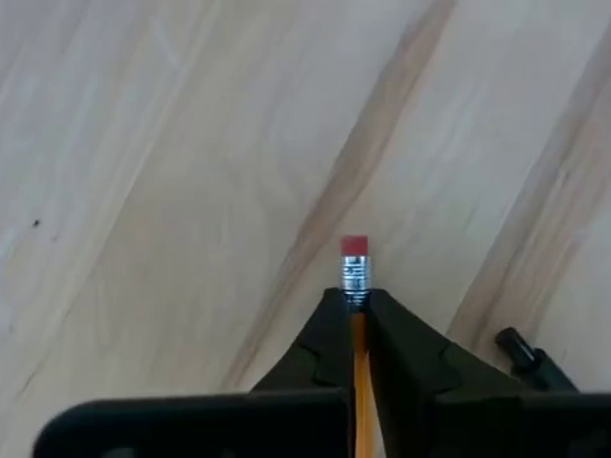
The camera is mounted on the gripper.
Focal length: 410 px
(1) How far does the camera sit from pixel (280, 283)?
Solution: 0.094 metres
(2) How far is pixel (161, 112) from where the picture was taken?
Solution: 0.095 metres
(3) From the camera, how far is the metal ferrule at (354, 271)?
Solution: 0.092 metres
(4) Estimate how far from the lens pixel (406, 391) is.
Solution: 0.067 metres
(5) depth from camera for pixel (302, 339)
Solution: 0.077 metres
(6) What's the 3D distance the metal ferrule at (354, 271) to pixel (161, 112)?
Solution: 0.057 metres
